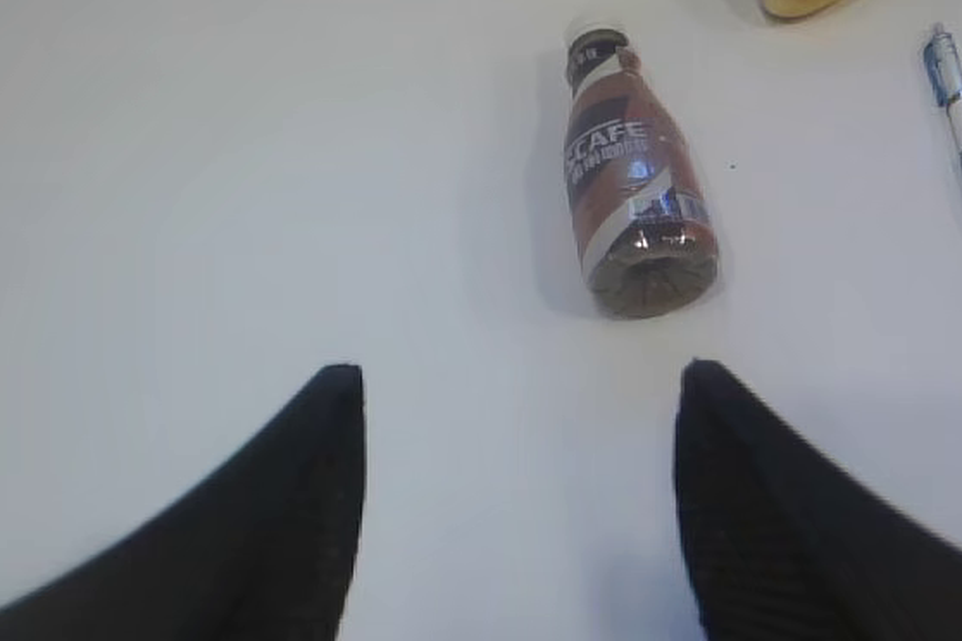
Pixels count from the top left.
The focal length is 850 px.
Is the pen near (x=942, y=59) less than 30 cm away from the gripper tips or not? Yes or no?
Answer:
no
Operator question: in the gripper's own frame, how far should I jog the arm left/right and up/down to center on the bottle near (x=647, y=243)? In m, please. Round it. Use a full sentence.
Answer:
It's 0.05 m to the right and 0.06 m down in the gripper's frame.
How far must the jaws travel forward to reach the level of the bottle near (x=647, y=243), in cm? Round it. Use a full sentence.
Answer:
Along the tool axis, the bottle near (x=647, y=243) sits beyond the tool tip by 21 cm.
